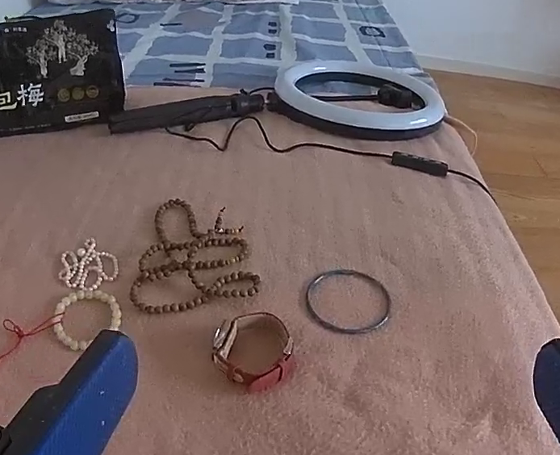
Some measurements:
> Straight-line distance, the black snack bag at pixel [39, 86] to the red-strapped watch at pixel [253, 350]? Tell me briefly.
About 0.454 m, straight-line.
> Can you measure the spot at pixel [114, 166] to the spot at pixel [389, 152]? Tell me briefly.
Approximately 0.335 m.
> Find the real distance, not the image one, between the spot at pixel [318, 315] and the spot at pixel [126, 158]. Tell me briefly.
Roughly 0.311 m.
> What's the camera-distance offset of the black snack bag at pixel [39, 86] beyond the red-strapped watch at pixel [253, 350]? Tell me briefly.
Around 0.213 m, I think.
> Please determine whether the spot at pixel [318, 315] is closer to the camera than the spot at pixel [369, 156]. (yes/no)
yes
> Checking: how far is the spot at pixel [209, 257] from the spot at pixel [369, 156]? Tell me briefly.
Just about 0.258 m.
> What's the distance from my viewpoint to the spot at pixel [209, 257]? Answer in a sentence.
It's roughly 0.444 m from the lens.
